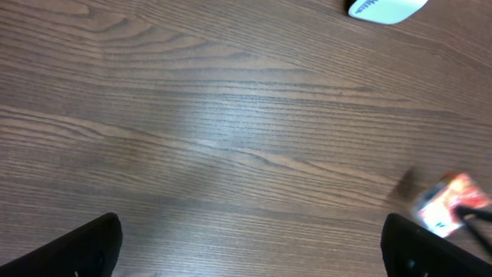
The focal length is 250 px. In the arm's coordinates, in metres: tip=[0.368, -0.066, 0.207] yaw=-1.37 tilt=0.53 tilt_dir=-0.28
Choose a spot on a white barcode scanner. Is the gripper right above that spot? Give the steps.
White barcode scanner: pixel (385, 11)
Where the gripper would land: (199, 167)
Error right in the image ≈ 0.237 m
Error up in the image ≈ 0.206 m
Image right, in the arm's axes = (cos(yaw), sin(yaw)) = (cos(-1.37), sin(-1.37)) = (0.199, -0.980)
Image up, in the arm's axes = (-sin(yaw), cos(yaw)) = (0.980, 0.199)
Move = error right * image right + error up * image up = 0.237 * (0.199, -0.980) + 0.206 * (0.980, 0.199) = (0.249, -0.191) m
Target = tip + move = (0.368, -0.066) + (0.249, -0.191) = (0.617, -0.257) m
Length of the move = sqrt(0.249^2 + (-0.191)^2) = 0.314 m
Lined up (within 0.02 m)? 0.314 >= 0.02, so no
